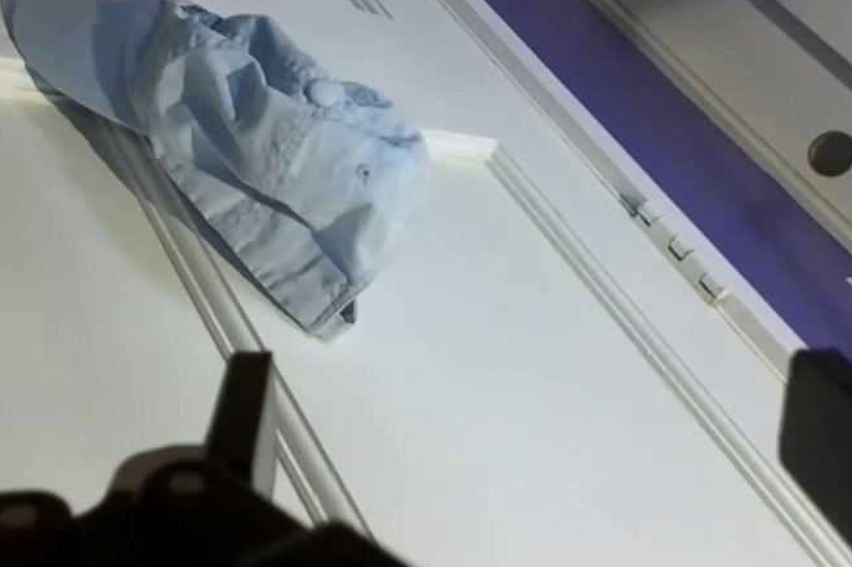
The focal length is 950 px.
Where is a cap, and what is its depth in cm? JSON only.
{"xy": [279, 156], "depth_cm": 44.2}
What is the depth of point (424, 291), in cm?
58.8
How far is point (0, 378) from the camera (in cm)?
37.9
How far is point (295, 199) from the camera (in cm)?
45.0
